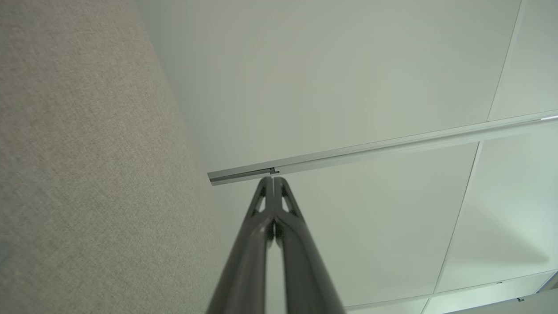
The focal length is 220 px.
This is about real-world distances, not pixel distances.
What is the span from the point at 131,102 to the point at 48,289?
0.167 m

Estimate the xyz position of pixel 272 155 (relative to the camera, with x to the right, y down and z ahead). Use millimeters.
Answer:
(-16, -4, 537)

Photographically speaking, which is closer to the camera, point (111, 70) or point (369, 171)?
point (111, 70)

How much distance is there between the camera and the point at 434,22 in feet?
1.282

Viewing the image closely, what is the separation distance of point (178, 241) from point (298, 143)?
0.334 m

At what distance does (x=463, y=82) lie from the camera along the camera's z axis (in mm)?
422

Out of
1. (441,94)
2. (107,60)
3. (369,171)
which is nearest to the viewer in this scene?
(107,60)

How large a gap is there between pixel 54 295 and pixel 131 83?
191 millimetres

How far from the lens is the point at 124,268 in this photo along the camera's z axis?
17.9 cm

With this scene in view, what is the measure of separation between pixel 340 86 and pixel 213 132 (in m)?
0.304

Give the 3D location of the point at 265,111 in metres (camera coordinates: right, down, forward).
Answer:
(-0.029, -0.100, 0.482)

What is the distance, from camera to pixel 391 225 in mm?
650

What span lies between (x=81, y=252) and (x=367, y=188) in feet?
1.903

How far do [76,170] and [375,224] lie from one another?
0.686 m

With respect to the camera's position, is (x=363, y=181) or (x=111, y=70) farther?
(x=363, y=181)

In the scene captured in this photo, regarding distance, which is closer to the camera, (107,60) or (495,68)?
(107,60)

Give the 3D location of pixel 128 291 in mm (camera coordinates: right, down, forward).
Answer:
(-126, 112, 179)

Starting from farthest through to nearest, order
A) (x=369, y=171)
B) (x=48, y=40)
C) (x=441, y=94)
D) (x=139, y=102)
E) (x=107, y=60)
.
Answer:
(x=369, y=171)
(x=441, y=94)
(x=139, y=102)
(x=107, y=60)
(x=48, y=40)

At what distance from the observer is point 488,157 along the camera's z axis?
0.544 meters

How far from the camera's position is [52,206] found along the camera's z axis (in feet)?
0.433

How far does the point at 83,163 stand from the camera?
0.157m

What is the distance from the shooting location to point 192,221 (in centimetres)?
30.1

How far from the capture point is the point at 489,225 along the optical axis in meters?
0.673
